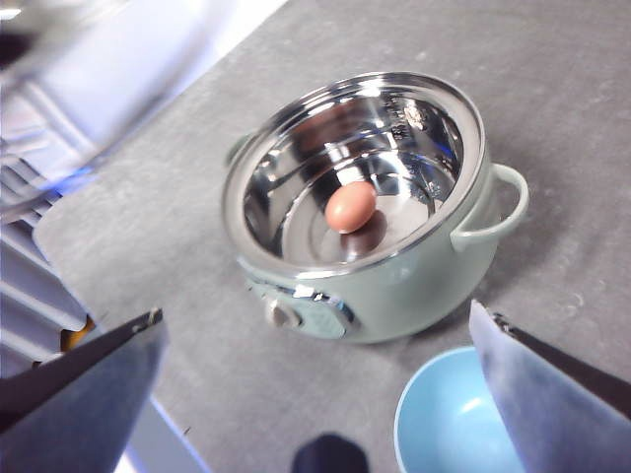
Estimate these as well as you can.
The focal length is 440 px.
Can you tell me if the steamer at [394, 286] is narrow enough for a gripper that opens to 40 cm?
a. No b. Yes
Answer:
b.
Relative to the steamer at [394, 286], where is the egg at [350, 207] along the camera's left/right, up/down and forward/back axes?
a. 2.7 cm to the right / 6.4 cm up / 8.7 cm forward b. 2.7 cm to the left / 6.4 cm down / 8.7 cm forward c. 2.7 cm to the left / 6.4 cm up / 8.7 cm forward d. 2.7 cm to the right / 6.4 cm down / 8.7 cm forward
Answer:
c.
